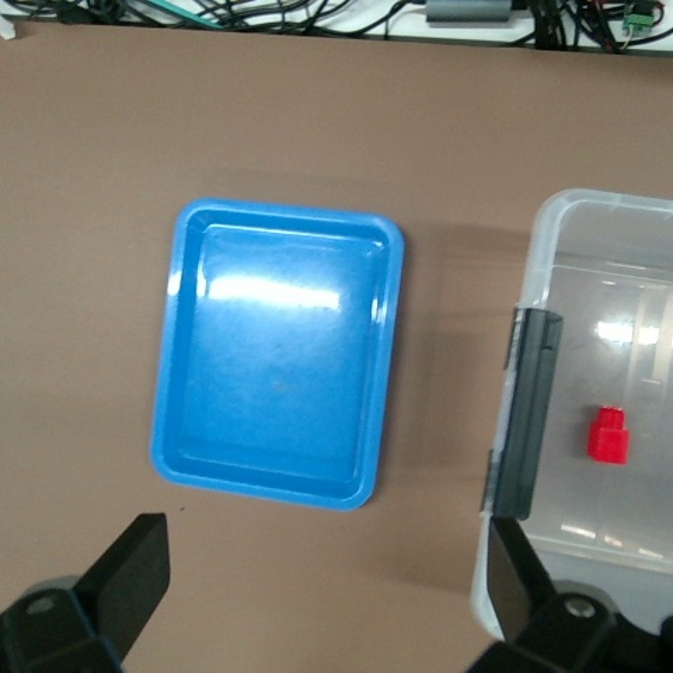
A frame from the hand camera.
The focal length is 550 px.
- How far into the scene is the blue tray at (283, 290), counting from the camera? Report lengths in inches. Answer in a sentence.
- Looking through the camera, the blue tray at (283, 290) is about 25.0 inches away.
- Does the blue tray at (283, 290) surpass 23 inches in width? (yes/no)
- no
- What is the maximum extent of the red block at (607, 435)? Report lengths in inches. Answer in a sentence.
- The real-world length of the red block at (607, 435) comes to approximately 2.2 inches.
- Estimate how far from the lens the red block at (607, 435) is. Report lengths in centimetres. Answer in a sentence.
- The red block at (607, 435) sits 56.3 centimetres from the camera.
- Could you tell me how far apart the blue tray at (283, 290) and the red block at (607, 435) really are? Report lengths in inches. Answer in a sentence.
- distance from the blue tray at (283, 290) to the red block at (607, 435) is roughly 15.3 inches
